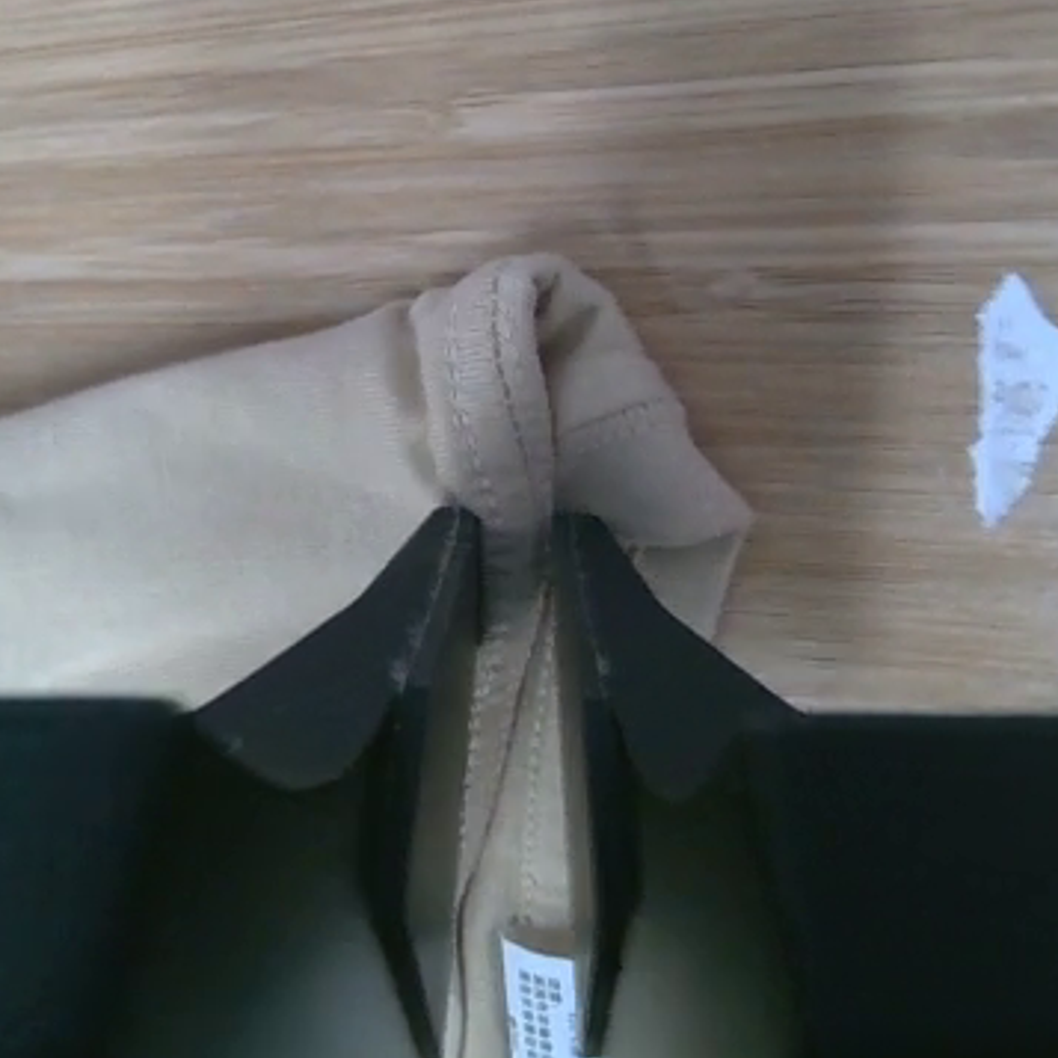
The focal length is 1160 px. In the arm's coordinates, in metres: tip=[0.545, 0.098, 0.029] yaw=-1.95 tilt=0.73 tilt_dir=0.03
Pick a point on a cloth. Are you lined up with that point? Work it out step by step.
Cloth: at (149, 531)
Going straight down, the gripper lands at: (510, 535)
Gap right in the image: about -0.056 m
Gap up in the image: about -0.006 m
Image right, in the arm's axes = (cos(yaw), sin(yaw)) = (cos(-1.95), sin(-1.95)) = (-0.370, -0.929)
Image up, in the arm's axes = (-sin(yaw), cos(yaw)) = (0.929, -0.370)
Move = gap right * image right + gap up * image up = -0.056 * (-0.370, -0.929) + (-0.006) * (0.929, -0.370) = (0.015, 0.054) m
New position = tip + move = (0.545, 0.098) + (0.015, 0.054) = (0.560, 0.152) m
Distance to move = sqrt(0.015^2 + 0.054^2) = 0.056 m
Lined up (within 0.02 m)? 0.056 >= 0.02, so no
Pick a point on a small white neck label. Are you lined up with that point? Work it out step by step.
Small white neck label: at (543, 997)
Going straight down, the gripper lands at: (510, 535)
Gap right in the image: about 0.002 m
Gap up in the image: about -0.073 m
Image right, in the arm's axes = (cos(yaw), sin(yaw)) = (cos(-1.95), sin(-1.95)) = (-0.370, -0.929)
Image up, in the arm's axes = (-sin(yaw), cos(yaw)) = (0.929, -0.370)
Move = gap right * image right + gap up * image up = 0.002 * (-0.370, -0.929) + (-0.073) * (0.929, -0.370) = (-0.069, 0.025) m
New position = tip + move = (0.545, 0.098) + (-0.069, 0.025) = (0.476, 0.123) m
Distance to move = sqrt((-0.069)^2 + 0.025^2) = 0.073 m
Lined up (within 0.02 m)? 0.073 >= 0.02, so no
